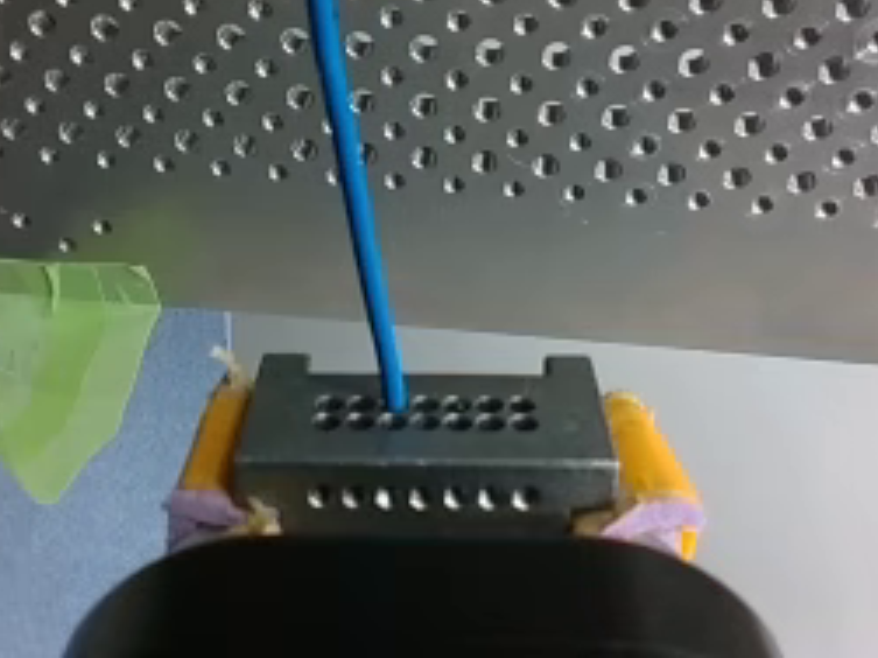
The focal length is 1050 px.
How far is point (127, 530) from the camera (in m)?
0.538
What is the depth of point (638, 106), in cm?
32.5
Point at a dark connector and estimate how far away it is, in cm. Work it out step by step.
Pixel: (421, 467)
Endpoints: (236, 443), (610, 448)
Size in the image = sqrt((610 - 236)**2 + (448 - 443)**2) = 374 px
Real size ~ 4.0 cm
Depth = focal length * real size / size in the image = 1050 * 4.0 / 374 = 11.2 cm
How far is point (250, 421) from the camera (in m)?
0.116
